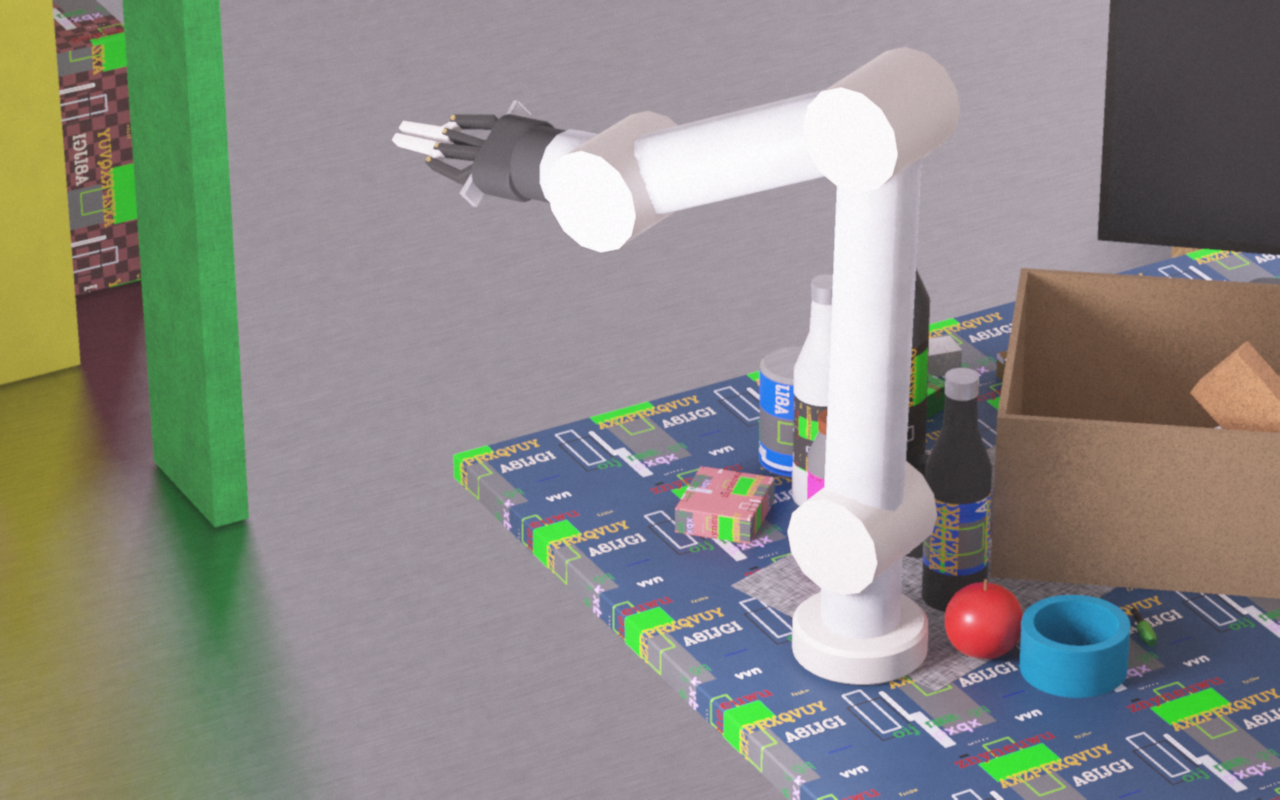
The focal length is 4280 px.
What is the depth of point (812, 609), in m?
3.855
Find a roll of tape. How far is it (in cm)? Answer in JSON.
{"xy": [1074, 646], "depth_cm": 377.5}
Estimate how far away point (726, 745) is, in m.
5.126
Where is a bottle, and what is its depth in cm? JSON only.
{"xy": [958, 496], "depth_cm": 385.5}
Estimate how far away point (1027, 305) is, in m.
4.157
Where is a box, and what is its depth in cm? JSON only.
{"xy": [725, 505], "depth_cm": 403.5}
